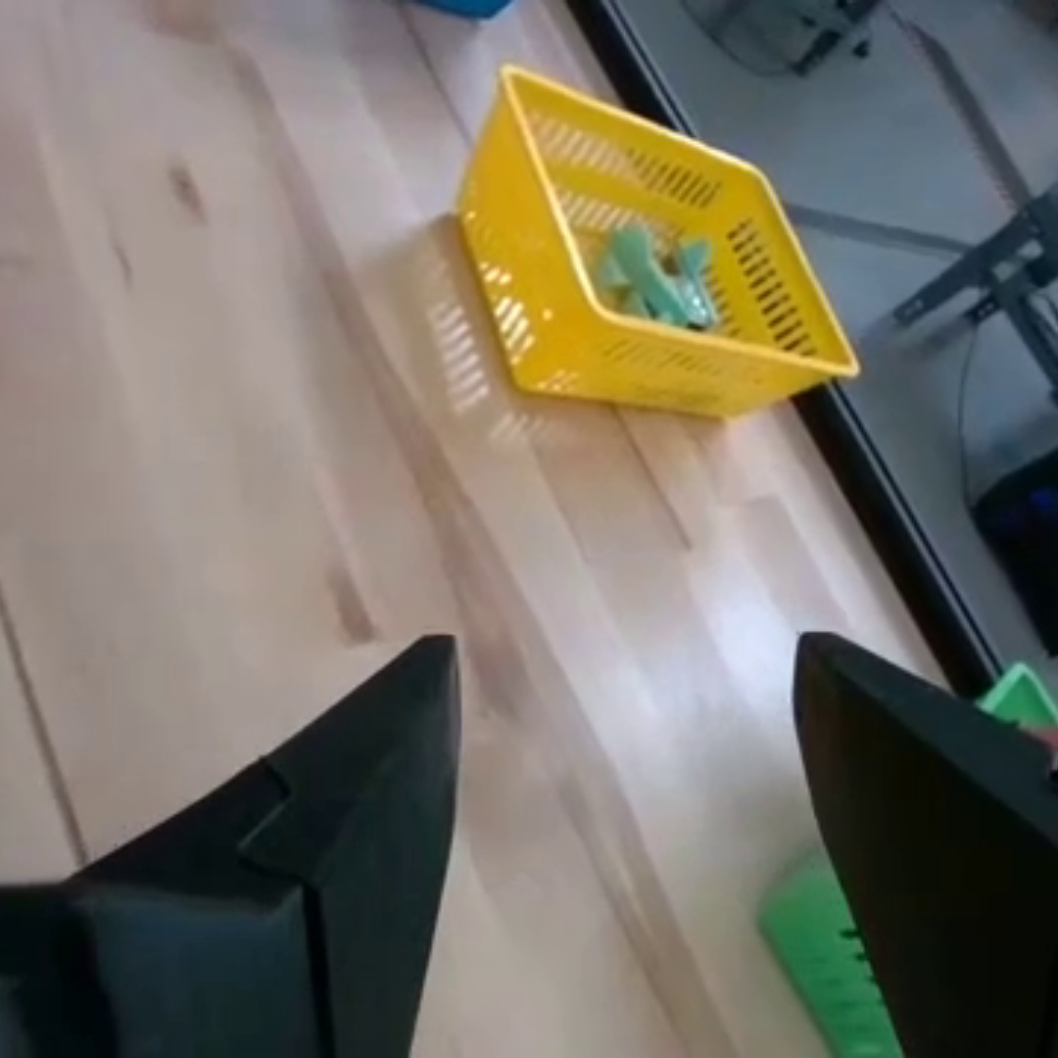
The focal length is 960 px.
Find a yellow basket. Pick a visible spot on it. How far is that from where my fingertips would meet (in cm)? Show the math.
Where the fingertips would meet: pixel (649, 687), depth: about 10.9 cm
Yellow basket: pixel (580, 171), depth: about 38.6 cm
Ahead = object depth - fingertip depth = 38.6 - 10.9 = 27.7 cm
Right of the fingertips: about -0.1 cm
Down from the fingertips: about -16.1 cm
Distance = sqrt(ahead^2 + right^2 + down^2) = sqrt(27.7^2 + (-0.1)^2 + (-16.1)^2) = 32.0 cm
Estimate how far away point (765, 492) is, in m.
0.415
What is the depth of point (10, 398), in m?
0.228
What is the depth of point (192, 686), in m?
0.222
